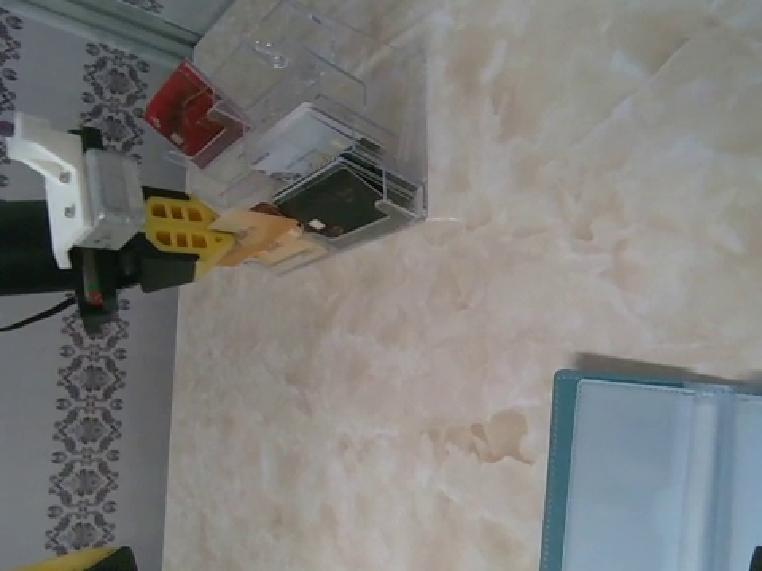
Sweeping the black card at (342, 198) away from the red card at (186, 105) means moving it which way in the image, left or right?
right
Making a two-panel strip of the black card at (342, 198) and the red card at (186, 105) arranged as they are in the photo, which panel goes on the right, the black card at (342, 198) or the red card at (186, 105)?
the black card
